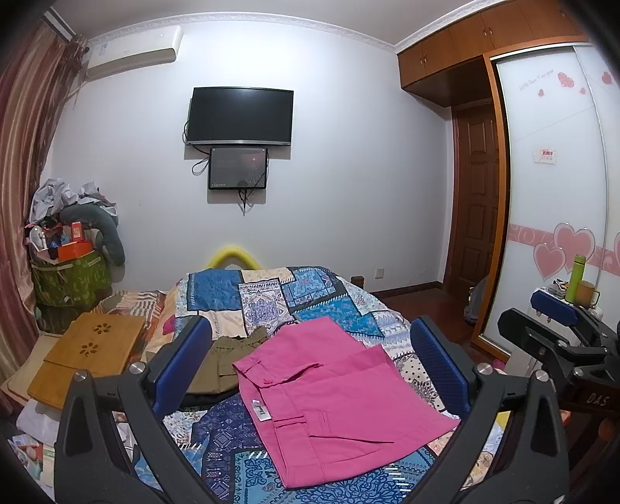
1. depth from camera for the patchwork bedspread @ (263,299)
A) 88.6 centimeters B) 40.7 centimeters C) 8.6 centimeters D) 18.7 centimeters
A
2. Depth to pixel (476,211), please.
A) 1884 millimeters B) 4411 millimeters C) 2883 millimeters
A
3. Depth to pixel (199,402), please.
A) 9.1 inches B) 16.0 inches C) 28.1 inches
B
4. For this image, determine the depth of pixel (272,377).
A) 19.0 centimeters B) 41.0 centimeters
B
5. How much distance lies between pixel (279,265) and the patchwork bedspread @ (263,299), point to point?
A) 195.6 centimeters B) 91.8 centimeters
B
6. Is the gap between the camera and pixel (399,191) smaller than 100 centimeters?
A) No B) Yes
A
